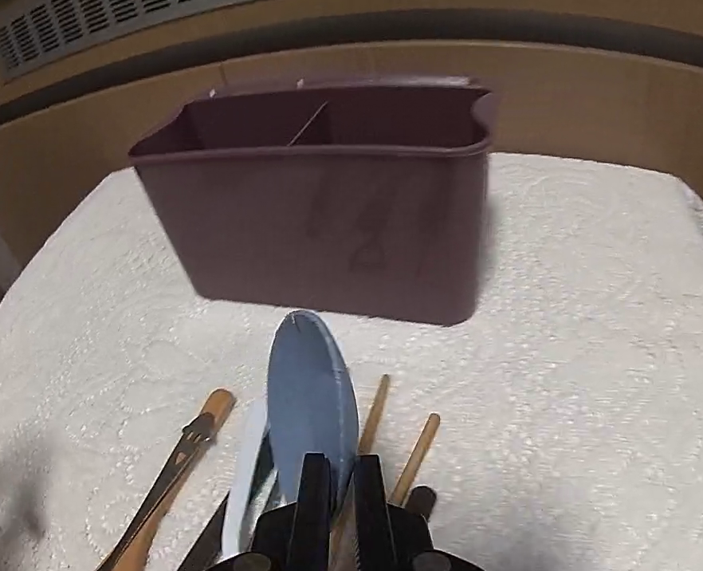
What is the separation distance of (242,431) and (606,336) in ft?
0.639

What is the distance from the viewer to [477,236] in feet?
0.738

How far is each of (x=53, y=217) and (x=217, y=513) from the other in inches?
22.80

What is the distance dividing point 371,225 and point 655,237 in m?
0.207

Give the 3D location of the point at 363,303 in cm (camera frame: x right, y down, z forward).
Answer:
(0.6, 1.0, 26.5)

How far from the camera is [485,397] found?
22.2 cm

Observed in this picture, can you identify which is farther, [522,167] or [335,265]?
[522,167]

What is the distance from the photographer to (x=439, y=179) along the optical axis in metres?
0.199

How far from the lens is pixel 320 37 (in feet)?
1.234

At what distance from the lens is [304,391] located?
5.09 inches

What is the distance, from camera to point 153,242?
0.367m

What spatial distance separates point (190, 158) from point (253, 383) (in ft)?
0.391

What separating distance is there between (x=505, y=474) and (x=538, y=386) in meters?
0.050

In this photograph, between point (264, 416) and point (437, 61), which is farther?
point (437, 61)

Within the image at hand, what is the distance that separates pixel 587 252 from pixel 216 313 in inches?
9.26

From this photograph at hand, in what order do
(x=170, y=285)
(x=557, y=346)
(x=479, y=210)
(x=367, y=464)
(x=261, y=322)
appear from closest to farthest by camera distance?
(x=367, y=464)
(x=479, y=210)
(x=557, y=346)
(x=261, y=322)
(x=170, y=285)

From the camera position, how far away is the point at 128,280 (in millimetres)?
334

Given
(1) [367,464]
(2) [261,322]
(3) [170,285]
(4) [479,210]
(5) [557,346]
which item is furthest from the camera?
(3) [170,285]

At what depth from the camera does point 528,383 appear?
0.224m

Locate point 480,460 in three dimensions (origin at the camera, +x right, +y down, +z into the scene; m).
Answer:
(0.057, 0.075, 0.199)

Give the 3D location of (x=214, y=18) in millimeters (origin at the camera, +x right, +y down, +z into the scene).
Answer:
(-116, -234, 370)

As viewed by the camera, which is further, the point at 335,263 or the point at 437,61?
the point at 437,61

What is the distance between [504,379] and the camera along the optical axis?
0.749ft
